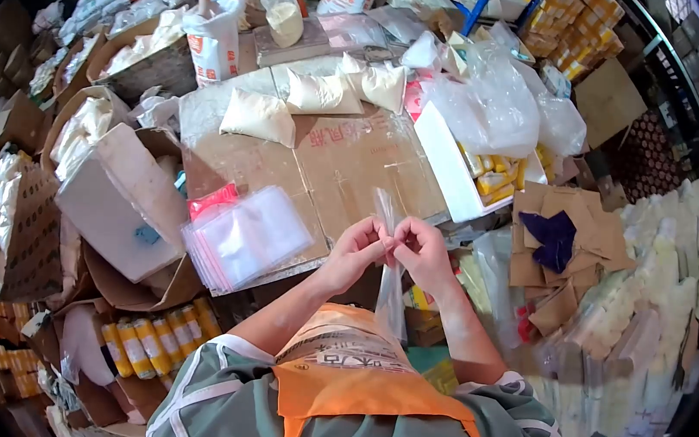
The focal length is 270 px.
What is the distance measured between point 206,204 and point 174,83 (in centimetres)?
105.6

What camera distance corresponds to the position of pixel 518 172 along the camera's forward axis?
933mm

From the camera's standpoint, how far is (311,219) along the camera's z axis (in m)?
0.916

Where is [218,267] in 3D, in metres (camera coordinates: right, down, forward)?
(-0.443, 0.173, 0.817)

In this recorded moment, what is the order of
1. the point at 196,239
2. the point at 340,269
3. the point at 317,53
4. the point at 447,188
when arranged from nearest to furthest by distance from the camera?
the point at 340,269
the point at 196,239
the point at 447,188
the point at 317,53

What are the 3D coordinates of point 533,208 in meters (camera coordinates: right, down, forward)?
(0.692, -0.025, 0.824)

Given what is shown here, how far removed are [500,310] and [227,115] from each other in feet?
4.424

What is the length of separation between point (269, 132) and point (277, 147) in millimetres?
67

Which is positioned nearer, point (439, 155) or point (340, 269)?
point (340, 269)

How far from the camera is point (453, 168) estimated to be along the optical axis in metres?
0.853

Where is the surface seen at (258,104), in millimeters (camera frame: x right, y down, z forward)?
(-341, -425, 888)

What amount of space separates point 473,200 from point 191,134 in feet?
3.633

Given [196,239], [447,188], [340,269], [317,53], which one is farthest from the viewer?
[317,53]

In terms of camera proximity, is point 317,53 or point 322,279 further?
point 317,53

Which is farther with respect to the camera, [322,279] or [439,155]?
[439,155]

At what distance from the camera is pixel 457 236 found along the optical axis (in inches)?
41.45

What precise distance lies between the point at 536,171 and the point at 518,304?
0.568 m

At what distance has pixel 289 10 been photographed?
789mm

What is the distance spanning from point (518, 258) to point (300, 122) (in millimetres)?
957

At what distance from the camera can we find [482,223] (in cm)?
109.3

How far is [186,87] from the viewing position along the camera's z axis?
4.420ft

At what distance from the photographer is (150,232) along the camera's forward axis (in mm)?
984

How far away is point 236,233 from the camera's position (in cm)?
85.1
